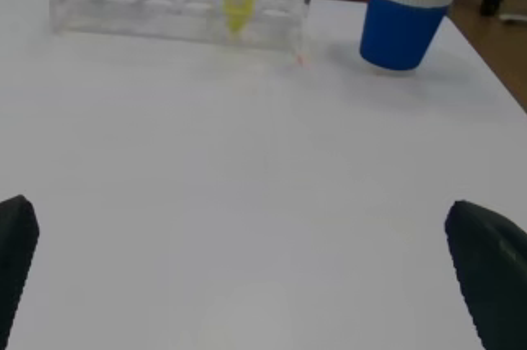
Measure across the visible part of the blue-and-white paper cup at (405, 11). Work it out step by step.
Physical size ≈ 6.2 cm
Endpoints: (368, 5), (441, 17)
Apparent size = √((441 - 368)² + (17 - 5)²) = 74 px
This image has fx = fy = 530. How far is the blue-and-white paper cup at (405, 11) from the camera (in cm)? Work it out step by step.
Depth = focal length · physical size / apparent size = 530 · 6.2 / 74 = 44.4 cm
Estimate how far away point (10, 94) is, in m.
0.419
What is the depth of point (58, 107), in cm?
41.1
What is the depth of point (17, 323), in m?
0.261
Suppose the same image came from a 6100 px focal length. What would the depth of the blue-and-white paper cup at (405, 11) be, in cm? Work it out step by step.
Depth = focal length · physical size / apparent size = 6100 · 6.2 / 74 = 511.1 cm
